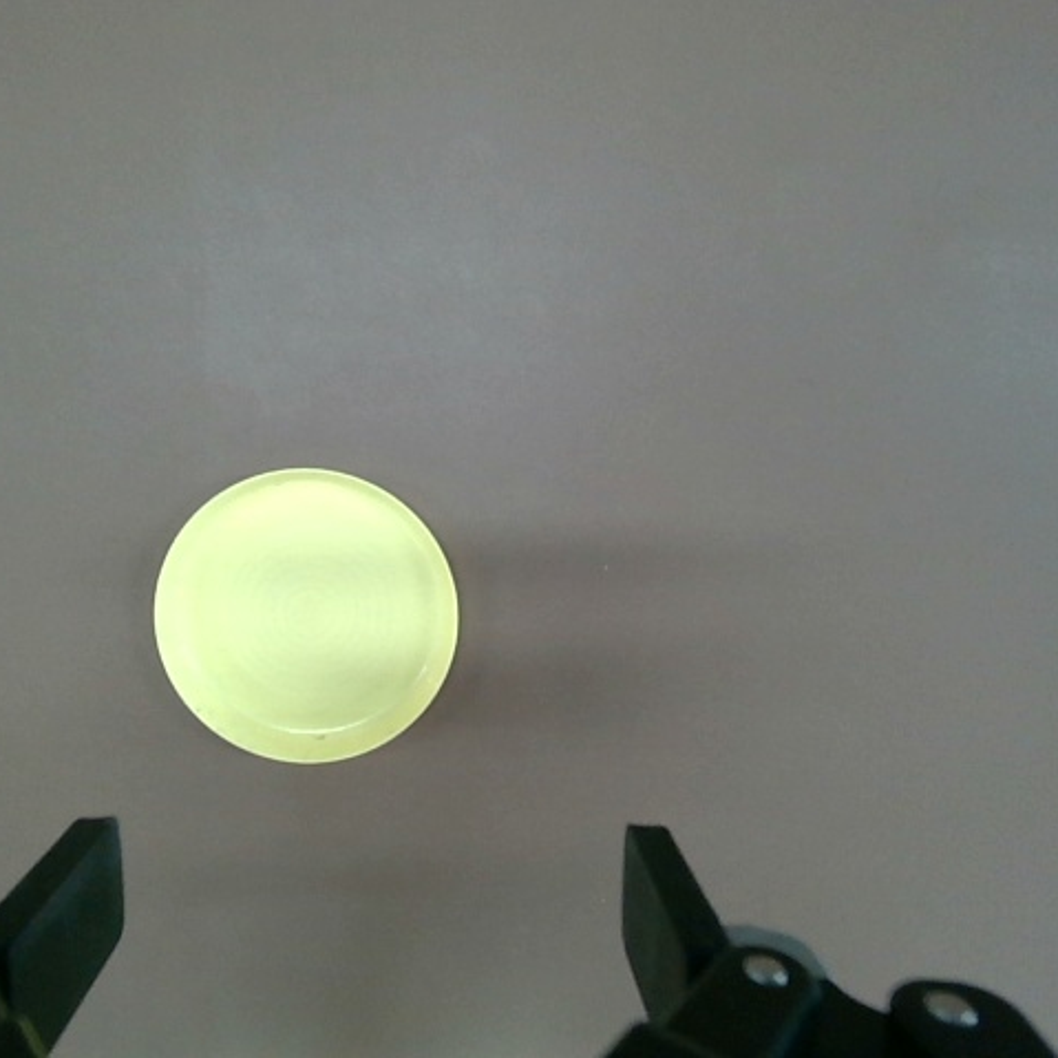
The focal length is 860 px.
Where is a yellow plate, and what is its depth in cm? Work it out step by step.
Location: (305, 588)
Opposite edges: (155, 615), (456, 615)
Apparent size = 456 - 155 = 301 px
True size ≈ 18.5 cm
Distance from the camera = focal length · true size / apparent size = 860 · 18.5 / 301 = 52.9 cm
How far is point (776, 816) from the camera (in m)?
0.569
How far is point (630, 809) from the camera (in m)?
0.566
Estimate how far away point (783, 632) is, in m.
0.551
